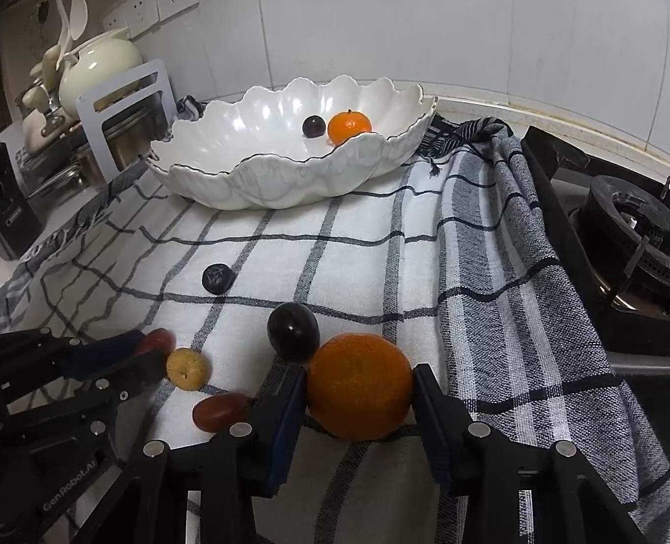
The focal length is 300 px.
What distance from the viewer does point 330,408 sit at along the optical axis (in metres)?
0.103

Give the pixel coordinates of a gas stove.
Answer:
(640, 247)

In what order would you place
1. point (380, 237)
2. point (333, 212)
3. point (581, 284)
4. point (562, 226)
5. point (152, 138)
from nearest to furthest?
1. point (581, 284)
2. point (562, 226)
3. point (380, 237)
4. point (333, 212)
5. point (152, 138)

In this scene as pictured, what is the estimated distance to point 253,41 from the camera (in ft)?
1.134

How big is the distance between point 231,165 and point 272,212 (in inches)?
4.47

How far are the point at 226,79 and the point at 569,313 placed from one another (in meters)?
0.526

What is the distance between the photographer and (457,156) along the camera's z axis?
25.9cm

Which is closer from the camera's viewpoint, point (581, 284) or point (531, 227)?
point (581, 284)

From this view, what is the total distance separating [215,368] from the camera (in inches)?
5.94

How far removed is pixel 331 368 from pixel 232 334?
8.1 cm

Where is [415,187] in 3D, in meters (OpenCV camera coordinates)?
(0.068, -0.074, 0.249)

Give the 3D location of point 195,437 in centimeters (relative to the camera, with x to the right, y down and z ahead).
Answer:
(-7.1, 8.0, 12.3)

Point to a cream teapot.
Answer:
(98, 69)

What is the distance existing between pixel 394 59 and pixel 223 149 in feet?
0.813

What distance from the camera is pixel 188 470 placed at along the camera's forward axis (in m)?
0.061

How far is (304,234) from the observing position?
0.222 meters

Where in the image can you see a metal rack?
(122, 112)

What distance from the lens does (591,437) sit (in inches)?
3.03

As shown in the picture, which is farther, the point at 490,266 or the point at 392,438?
the point at 490,266

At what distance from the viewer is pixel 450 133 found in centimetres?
30.3
